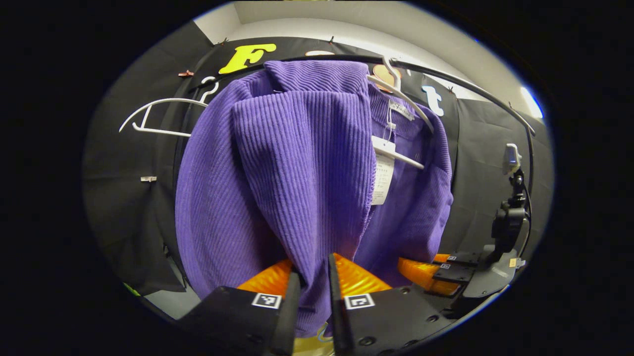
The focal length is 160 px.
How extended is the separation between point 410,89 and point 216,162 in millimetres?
1044

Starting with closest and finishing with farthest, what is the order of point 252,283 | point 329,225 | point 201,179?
1. point 252,283
2. point 201,179
3. point 329,225

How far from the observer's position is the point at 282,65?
0.327 ft

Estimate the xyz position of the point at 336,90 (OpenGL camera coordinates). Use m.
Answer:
(0.016, 0.081, -0.106)

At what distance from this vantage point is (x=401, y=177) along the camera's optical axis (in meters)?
0.194

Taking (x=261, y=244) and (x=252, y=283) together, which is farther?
(x=261, y=244)

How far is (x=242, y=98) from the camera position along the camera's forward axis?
9.5 centimetres

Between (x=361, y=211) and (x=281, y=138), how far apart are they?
8.0cm

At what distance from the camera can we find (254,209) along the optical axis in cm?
11.0

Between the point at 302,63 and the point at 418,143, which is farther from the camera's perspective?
the point at 418,143

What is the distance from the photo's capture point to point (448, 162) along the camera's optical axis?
168 mm

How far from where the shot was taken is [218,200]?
0.095 metres

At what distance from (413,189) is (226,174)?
0.231 m

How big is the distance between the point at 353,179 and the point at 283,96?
8.4cm

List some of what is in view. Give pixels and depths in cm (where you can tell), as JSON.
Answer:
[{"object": "white hanger", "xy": [397, 80]}, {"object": "purple ribbed corduroy jacket", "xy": [278, 168], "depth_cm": 9.3}]

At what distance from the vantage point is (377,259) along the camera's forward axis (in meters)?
0.215

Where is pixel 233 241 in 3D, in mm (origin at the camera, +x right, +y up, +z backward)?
(-62, -52, -99)

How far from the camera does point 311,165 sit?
10.9cm
